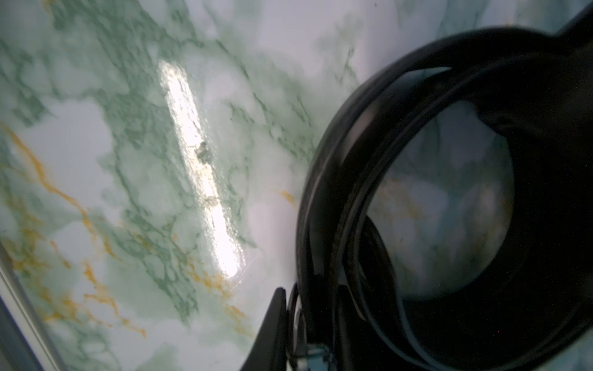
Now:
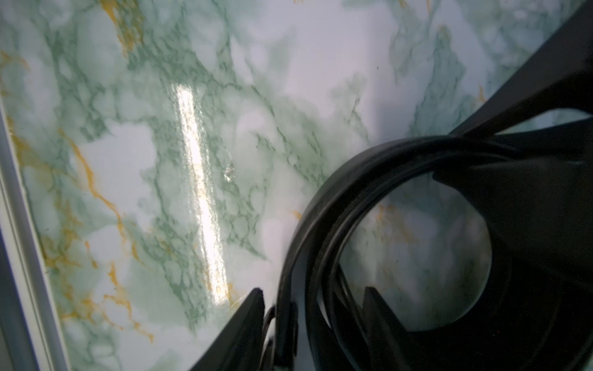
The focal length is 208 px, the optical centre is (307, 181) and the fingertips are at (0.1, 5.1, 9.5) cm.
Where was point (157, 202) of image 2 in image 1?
[123, 192]
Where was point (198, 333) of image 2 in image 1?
[192, 324]
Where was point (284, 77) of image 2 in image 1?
[256, 25]
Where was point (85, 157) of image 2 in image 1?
[27, 145]
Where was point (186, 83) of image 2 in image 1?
[133, 43]
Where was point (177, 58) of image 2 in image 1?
[115, 9]
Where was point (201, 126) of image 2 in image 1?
[160, 98]
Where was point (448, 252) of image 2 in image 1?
[459, 226]
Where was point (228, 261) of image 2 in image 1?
[214, 251]
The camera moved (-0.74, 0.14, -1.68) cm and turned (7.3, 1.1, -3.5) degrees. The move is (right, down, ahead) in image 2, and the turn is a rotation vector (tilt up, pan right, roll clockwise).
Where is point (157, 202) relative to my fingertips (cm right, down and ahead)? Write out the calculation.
Match in image 1: (123, 192)
Lens distortion: small
Corrected for the turn = (123, 192) rotated by (-7.3, -1.1, 3.5) degrees = (112, 208)
Disparity in x = 112 - 157 = -45 px
Pixels from centre = 112 - 307 = -195 px
Depth = (focal length · move right - pixels from centre · move ahead) / disparity = (208 · (-0.74) - (-195) · (-1.68)) / (-45) = (-153.92 - 327.6) / (-45) = -481.52 / (-45) = 10.7 cm
Right of the camera = (x - centre x) · depth / focal length = (157 - 307) · 10.7 / 208 = -7.7 cm
Down from the camera = (y - centre y) · depth / focal length = (202 - 181) · 10.7 / 208 = 1.1 cm
Offset = (right, down, depth) - fingertips = (-7.7, 1.1, 10.7) - (0.1, 5.1, 9.5) = (-7.8, -4.0, 1.2) cm
Between the fingers? no
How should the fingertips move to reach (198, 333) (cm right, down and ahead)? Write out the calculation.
Match in image 1: (192, 324)
Lens distortion: small
Corrected for the turn = (192, 324) rotated by (-7.3, -1.1, 3.5) degrees = (164, 360)
Disparity in x = 164 - 198 = -34 px
Pixels from centre = 164 - 307 = -143 px
Depth = (focal length · move right - pixels from centre · move ahead) / disparity = (208 · (-0.74) - (-143) · (-1.68)) / (-34) = (-153.92 - 240.24) / (-34) = -394.16 / (-34) = 11.6 cm
Right of the camera ≈ -6.1 cm
Down from the camera ≈ 7.9 cm
Offset = (right, down, depth) - fingertips = (-6.1, 7.9, 11.6) - (0.1, 5.1, 9.5) = (-6.2, 2.8, 2.1) cm
Between the fingers? no
